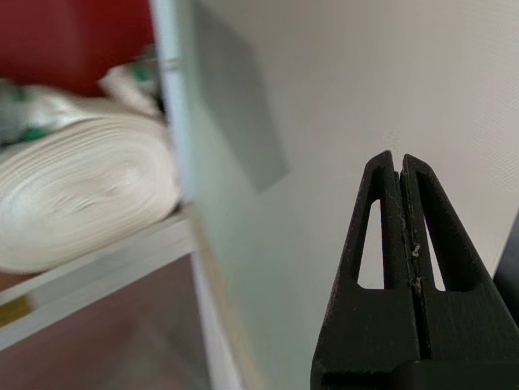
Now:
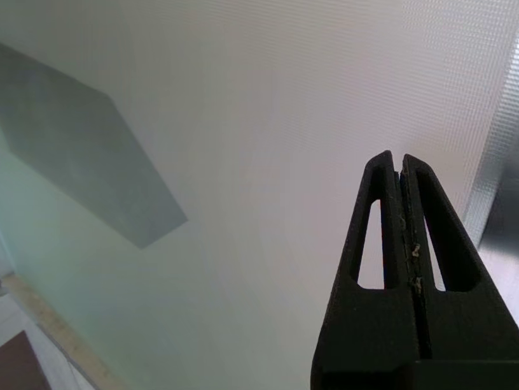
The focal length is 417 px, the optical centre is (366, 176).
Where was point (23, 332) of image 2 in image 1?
[189, 254]
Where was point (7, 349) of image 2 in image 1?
[177, 263]
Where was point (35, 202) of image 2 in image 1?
[222, 143]
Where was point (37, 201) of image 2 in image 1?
[224, 142]
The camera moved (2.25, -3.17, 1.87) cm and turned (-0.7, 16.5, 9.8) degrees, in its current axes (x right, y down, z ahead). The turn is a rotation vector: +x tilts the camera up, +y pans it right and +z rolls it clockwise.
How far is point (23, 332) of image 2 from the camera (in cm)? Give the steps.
Match in image 1: (189, 254)
Lens distortion: too large to triangulate
Depth: about 61.1 cm
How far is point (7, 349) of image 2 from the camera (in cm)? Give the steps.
Match in image 1: (177, 263)
Lens distortion: too large to triangulate
Depth: about 59.5 cm
